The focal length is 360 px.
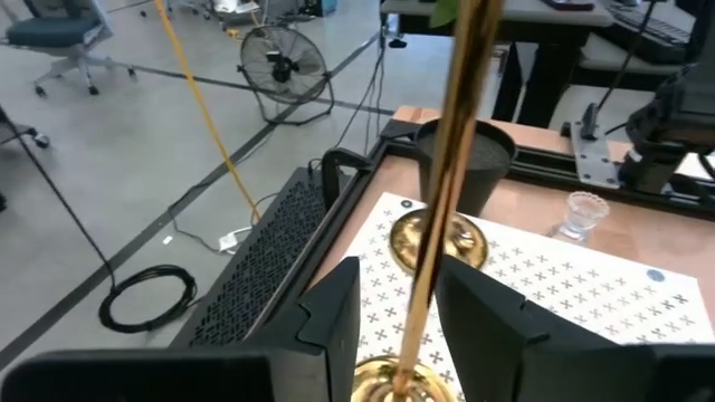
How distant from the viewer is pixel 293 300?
0.358 m

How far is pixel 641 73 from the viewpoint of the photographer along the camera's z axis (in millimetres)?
729

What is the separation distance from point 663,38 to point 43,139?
2.900 metres

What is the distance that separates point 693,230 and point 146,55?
3962 millimetres

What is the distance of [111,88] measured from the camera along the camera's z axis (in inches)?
110.75

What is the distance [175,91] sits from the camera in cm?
278.3

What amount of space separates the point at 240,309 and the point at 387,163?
40.0 cm

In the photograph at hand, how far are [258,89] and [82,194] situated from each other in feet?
3.848

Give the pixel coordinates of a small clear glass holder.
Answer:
(581,212)

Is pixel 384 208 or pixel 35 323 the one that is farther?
pixel 35 323

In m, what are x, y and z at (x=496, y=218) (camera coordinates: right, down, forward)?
(0.178, 0.018, 0.472)

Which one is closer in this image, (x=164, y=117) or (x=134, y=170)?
(x=134, y=170)

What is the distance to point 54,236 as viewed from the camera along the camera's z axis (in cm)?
161.4

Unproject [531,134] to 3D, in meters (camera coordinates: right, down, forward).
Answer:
(0.293, -0.120, 0.617)

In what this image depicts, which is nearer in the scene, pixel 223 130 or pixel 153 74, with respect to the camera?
pixel 223 130

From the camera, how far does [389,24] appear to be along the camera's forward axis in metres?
0.866

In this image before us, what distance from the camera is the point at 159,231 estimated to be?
1653 mm

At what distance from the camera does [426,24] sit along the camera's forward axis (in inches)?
31.01
